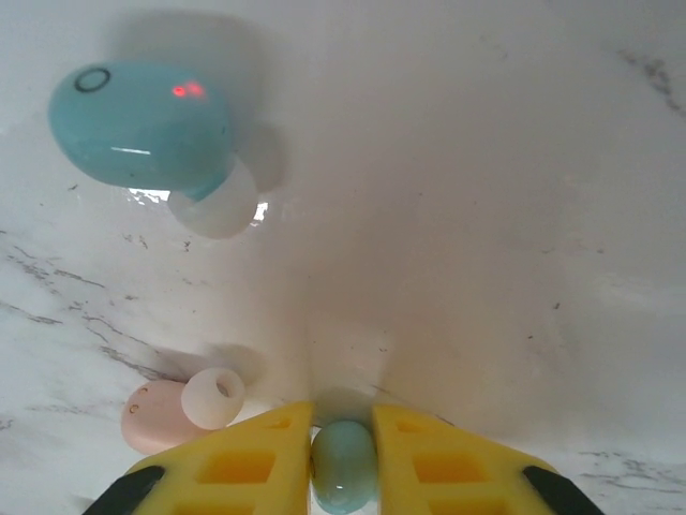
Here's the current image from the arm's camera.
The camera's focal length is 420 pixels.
[INFO] the small teal earbud at x=142, y=126 width, estimated: 1.6 cm
[INFO] the small teal earbud at x=142, y=126 depth estimate: 4.7 cm
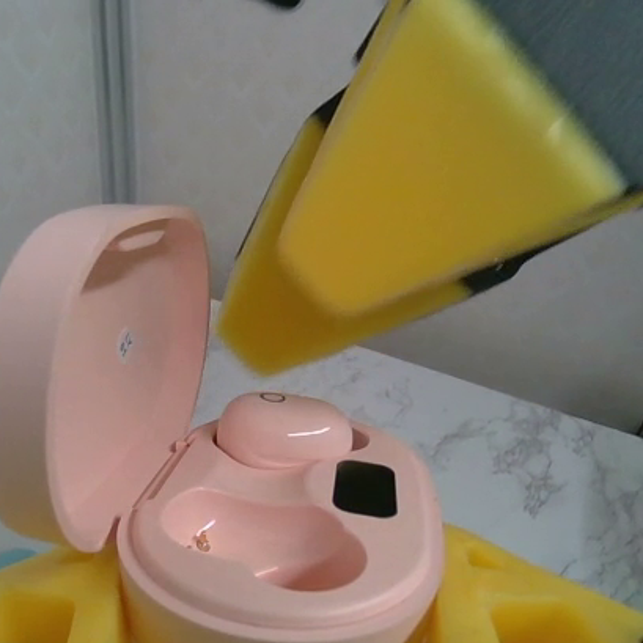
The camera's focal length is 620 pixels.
[INFO] the salmon-pink earbud at x=269, y=431 depth estimate: 9.2 cm
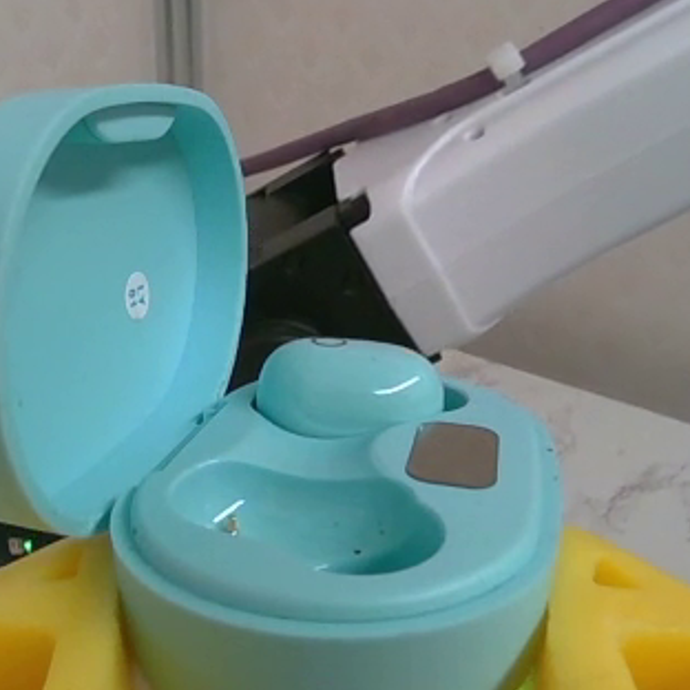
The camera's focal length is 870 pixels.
[INFO] the small teal plastic earbud at x=321, y=385 depth estimate: 9.5 cm
